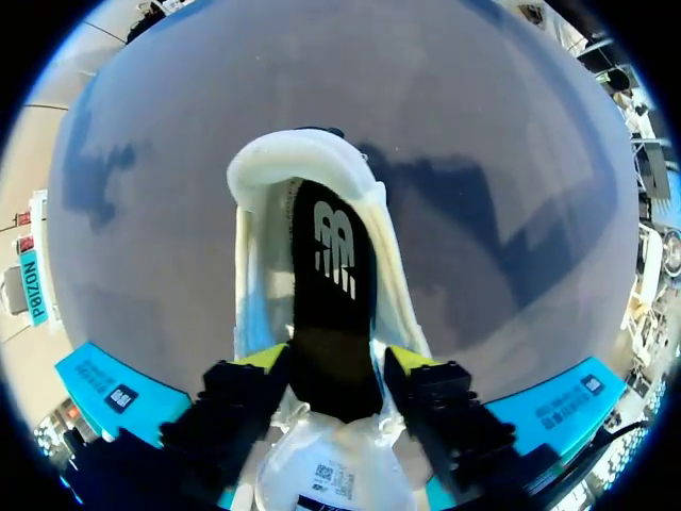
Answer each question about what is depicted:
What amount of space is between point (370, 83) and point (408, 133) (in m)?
0.058

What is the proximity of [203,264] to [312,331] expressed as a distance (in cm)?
12.5

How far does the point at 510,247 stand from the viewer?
0.568 feet

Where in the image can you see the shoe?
(303, 171)

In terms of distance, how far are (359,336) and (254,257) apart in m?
0.083

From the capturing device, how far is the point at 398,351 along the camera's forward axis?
97 mm

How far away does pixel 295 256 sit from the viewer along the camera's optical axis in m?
0.144

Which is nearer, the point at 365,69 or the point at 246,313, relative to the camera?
the point at 246,313

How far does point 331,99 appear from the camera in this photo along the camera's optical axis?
15.4cm

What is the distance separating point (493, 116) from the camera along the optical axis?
148 millimetres

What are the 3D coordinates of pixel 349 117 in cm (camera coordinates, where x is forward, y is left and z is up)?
(15.8, -0.9, 11.7)

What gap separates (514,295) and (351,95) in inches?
9.82

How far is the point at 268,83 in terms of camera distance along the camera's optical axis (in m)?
0.151

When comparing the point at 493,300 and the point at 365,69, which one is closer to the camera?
the point at 365,69

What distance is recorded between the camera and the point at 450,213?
0.558ft

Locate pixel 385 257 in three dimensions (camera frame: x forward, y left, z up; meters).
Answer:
(0.090, -0.019, 0.001)

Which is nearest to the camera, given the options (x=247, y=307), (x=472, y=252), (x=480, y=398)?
(x=247, y=307)

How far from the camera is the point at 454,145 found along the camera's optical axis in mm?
158
